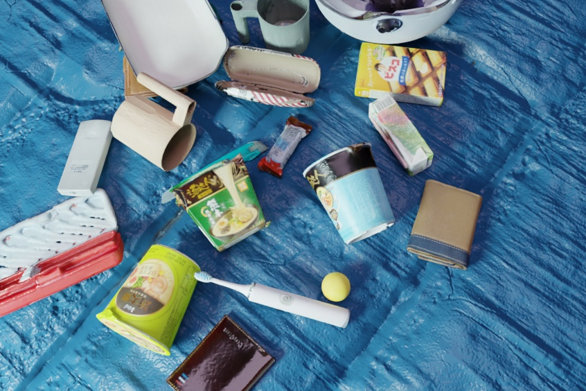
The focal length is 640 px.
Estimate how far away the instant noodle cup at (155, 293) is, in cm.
87.8
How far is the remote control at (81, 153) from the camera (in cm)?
99.2
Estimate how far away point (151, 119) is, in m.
0.931
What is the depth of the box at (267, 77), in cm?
101.1
